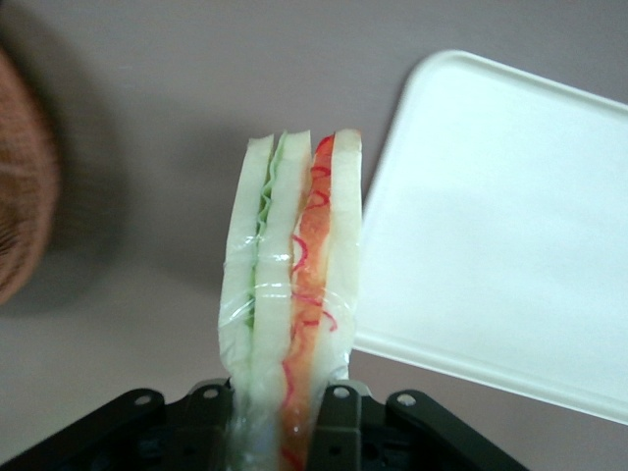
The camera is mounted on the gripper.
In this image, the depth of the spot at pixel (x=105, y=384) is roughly 407 millimetres.
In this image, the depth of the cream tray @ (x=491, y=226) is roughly 325 millimetres.
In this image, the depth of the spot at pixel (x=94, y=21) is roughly 292 millimetres.
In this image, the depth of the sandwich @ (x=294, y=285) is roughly 138 millimetres.
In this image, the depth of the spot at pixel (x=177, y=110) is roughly 311 millimetres.
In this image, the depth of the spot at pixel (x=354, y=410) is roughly 106 millimetres.
